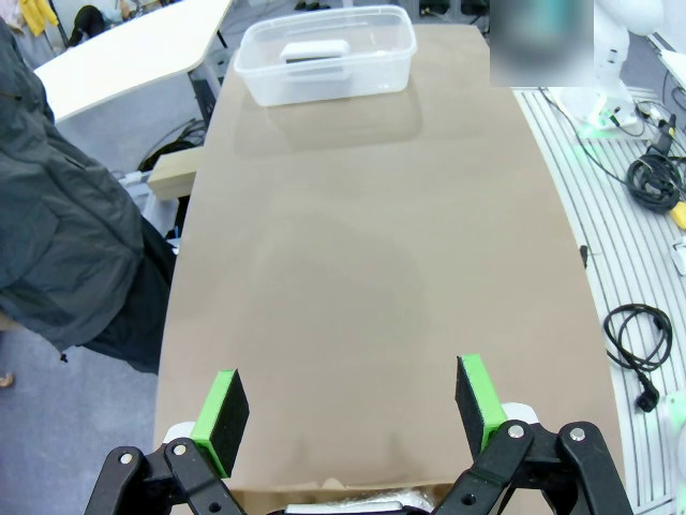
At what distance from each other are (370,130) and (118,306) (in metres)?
0.554

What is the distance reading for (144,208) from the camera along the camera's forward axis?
1.820 meters

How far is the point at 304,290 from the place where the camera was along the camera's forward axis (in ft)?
1.690

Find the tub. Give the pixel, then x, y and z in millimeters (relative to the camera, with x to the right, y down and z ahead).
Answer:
[327,74], at (-32, -330, 628)

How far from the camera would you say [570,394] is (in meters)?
0.406

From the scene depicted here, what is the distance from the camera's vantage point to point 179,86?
2423 mm

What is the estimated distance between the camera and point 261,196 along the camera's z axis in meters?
0.602

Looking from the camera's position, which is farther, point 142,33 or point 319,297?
point 142,33

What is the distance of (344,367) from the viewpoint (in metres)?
0.461

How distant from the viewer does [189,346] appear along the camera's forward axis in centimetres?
49.5

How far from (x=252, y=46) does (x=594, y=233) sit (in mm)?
769

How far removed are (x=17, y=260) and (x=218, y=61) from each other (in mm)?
1528

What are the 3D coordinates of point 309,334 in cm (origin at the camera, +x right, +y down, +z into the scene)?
(-4.6, 8.9, 48.6)

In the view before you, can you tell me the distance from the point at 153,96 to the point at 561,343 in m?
2.916

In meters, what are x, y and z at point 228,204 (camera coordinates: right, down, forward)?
(-0.188, -0.095, 0.603)

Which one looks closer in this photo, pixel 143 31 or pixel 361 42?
pixel 361 42

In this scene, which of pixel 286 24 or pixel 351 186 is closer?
pixel 351 186

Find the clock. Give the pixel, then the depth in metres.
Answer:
(314,50), 0.605 metres

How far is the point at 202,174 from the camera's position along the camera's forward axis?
2.112ft
